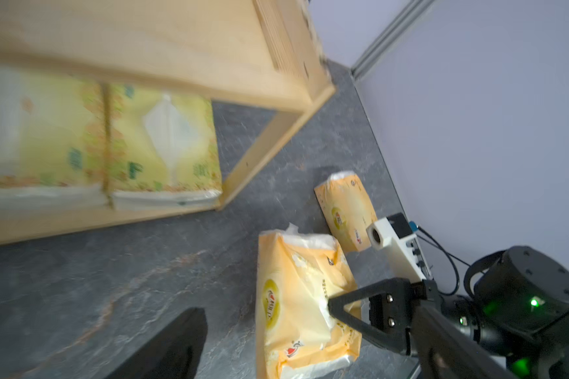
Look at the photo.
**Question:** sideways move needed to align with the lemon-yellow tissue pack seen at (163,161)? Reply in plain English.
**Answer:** The left-right offset of the lemon-yellow tissue pack seen at (163,161) with respect to the end effector is 13.8 centimetres to the left.

